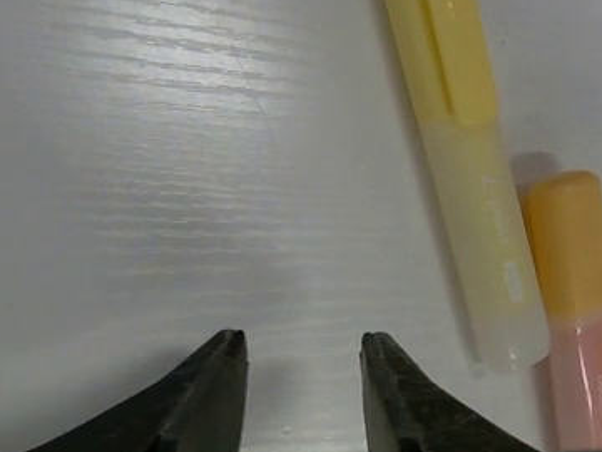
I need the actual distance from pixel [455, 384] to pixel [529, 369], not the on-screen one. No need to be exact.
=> about 3 centimeters
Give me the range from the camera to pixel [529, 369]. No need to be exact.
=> about 20 centimeters
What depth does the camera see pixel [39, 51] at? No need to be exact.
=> about 15 centimeters
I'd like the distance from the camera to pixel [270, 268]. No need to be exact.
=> about 17 centimeters
